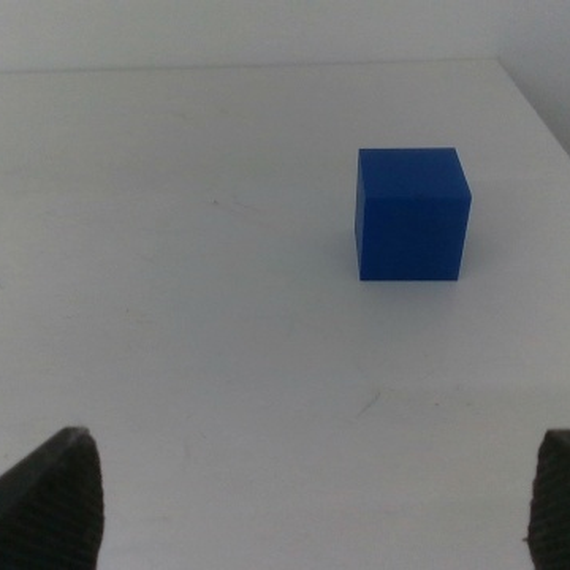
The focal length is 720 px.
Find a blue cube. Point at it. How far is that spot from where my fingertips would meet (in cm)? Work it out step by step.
Where the fingertips would meet: at (322, 474), depth ≈ 11.9 cm
Blue cube: at (412, 214), depth ≈ 34.6 cm
Ahead = object depth − fingertip depth = 34.6 − 11.9 = 22.7 cm
Right of the fingertips ≈ 5.6 cm
Down from the fingertips ≈ -6.5 cm
Total distance = √(ahead² + right² + down²) = √(22.7² + 5.6² + (-6.5)²) = 24.3 cm
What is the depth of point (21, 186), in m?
0.452
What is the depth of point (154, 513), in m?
0.264
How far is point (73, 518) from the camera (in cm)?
10.2
